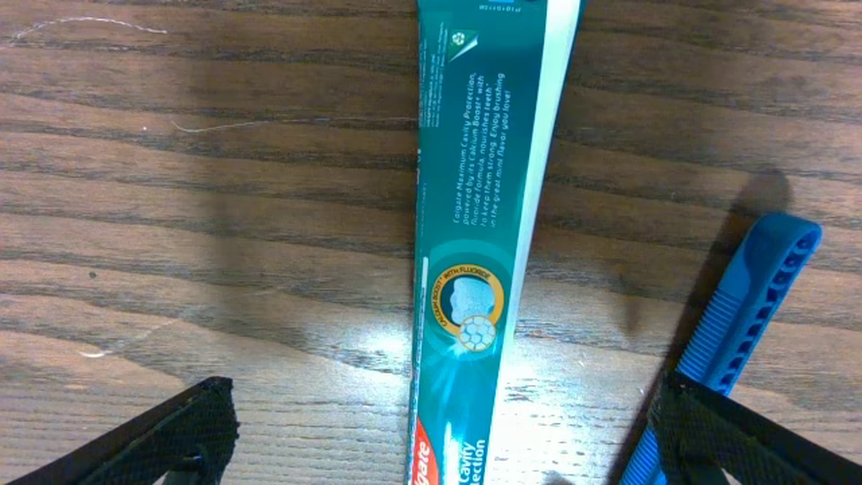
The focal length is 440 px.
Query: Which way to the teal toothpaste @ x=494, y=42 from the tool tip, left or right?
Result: The answer is right.
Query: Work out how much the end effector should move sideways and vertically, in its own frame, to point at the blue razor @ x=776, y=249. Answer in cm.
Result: The gripper should go 7.2 cm to the right and 3.1 cm up.
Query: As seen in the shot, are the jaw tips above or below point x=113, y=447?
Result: In the shot, the jaw tips are above point x=113, y=447.
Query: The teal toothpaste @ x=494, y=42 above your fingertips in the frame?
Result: Yes.
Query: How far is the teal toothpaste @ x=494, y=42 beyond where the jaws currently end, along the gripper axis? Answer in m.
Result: Approx. 0.019 m.
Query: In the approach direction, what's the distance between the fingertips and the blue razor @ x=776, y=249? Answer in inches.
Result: 0.4 in from the fingertips.
